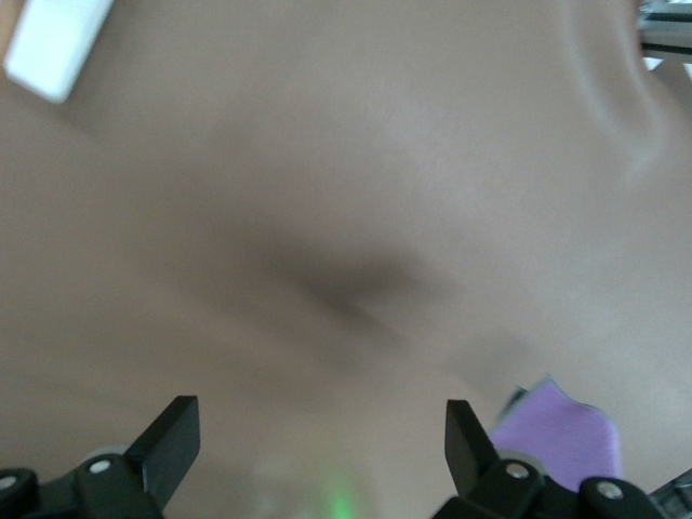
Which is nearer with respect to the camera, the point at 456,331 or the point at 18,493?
the point at 18,493

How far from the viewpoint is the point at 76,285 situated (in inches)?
18.01

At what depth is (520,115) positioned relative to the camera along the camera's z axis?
477 mm

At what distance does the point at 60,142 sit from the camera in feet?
1.261

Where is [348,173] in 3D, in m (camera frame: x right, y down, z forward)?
(-0.001, -0.101, 0.465)

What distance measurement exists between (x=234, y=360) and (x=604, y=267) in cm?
56.1

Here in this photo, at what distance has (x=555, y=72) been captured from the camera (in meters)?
0.461

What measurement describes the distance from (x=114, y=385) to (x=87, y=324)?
0.329 feet

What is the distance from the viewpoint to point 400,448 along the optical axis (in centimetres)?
75.0

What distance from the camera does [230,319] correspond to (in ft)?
1.727

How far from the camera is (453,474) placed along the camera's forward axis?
0.511 ft

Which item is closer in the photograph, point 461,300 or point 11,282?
point 11,282

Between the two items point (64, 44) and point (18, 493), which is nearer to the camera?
point (18, 493)

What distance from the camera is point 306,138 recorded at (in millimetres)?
436

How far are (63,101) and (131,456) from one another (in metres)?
0.370

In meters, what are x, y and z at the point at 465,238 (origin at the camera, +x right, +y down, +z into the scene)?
(0.151, -0.034, 0.546)

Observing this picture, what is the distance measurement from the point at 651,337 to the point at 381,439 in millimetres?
525
